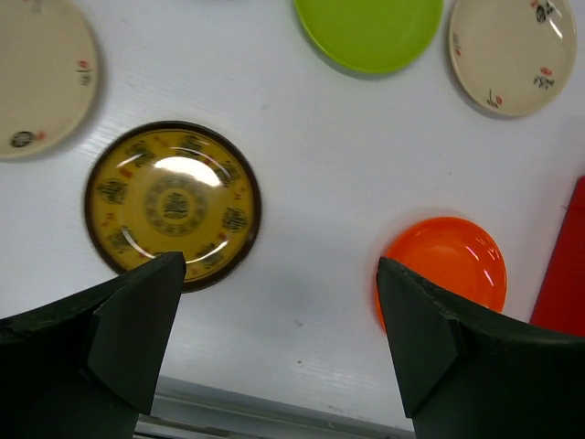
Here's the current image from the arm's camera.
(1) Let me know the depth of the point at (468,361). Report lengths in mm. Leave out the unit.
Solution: 71
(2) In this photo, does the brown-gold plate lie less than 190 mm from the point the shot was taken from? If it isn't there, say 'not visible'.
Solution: nope
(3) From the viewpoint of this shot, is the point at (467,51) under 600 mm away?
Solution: yep
